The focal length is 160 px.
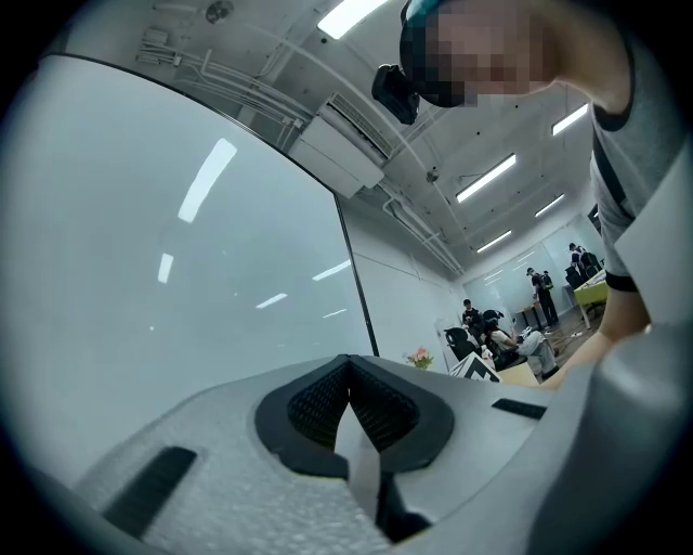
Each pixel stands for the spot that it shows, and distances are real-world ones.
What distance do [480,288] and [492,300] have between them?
55.1 cm

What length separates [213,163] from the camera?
0.685ft

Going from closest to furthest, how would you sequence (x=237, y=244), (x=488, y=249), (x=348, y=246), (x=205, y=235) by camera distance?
1. (x=205, y=235)
2. (x=237, y=244)
3. (x=348, y=246)
4. (x=488, y=249)

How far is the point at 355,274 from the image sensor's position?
42.4 centimetres

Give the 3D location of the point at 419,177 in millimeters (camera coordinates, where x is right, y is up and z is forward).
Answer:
(1355, 1770, 2608)

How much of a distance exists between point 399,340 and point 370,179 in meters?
1.834

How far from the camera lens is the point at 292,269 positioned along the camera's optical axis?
270 mm

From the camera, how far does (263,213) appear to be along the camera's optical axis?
267mm

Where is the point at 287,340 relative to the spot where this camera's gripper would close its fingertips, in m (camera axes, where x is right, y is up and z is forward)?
(-0.087, -0.038, 0.096)

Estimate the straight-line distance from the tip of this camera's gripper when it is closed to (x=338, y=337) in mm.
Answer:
182

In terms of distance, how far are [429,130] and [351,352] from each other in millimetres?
3050

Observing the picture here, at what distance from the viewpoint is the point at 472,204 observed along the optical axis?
3346 mm

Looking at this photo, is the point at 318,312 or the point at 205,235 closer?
the point at 205,235

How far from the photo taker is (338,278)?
0.362 meters

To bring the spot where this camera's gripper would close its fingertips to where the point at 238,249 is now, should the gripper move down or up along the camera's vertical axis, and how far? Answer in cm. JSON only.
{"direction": "up", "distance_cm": 8.6}

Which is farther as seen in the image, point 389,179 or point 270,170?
point 389,179

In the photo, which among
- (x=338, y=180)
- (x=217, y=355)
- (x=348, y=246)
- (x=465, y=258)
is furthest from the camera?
(x=465, y=258)

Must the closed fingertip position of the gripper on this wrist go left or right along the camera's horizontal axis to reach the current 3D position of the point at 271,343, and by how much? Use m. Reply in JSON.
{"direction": "left", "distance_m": 0.102}

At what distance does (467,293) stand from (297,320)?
6.241 meters

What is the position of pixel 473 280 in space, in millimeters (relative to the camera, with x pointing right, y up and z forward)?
(4323, -234, 4711)

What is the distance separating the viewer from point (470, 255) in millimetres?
4907

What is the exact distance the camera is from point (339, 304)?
12.76 inches

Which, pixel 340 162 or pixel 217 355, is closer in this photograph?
pixel 217 355

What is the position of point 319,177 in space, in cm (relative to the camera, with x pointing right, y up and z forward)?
(-28.2, 104.7, 162.0)

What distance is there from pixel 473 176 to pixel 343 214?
9.883 feet

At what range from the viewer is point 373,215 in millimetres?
2754

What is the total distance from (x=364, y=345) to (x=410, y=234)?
3.872 m
